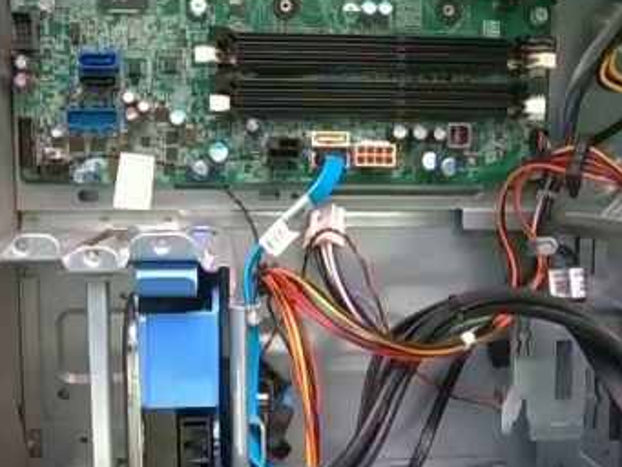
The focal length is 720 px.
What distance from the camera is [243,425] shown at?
214 mm

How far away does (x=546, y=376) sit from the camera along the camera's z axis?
0.321m

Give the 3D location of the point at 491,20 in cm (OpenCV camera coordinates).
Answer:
(8.7, -10.2, 34.9)

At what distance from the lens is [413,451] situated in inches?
14.57

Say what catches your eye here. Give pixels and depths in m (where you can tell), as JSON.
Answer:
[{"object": "thin blue cable", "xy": [250, 349]}, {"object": "disk", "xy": [181, 360], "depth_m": 0.200}]

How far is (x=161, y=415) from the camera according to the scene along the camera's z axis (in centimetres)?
20.4

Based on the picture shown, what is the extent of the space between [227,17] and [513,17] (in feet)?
0.451

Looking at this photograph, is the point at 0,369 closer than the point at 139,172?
No

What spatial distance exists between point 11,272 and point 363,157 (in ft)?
0.569

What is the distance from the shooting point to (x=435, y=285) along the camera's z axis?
0.370 metres

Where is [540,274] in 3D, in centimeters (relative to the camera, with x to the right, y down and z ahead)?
(10.6, 1.9, 33.5)

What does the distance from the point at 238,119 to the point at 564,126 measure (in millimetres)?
156

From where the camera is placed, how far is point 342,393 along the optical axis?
366 millimetres

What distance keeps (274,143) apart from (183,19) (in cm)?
7.2

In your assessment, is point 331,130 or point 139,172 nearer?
point 139,172

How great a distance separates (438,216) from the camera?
1.202 ft

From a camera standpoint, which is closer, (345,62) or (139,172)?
(139,172)

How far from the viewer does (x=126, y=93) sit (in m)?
0.324
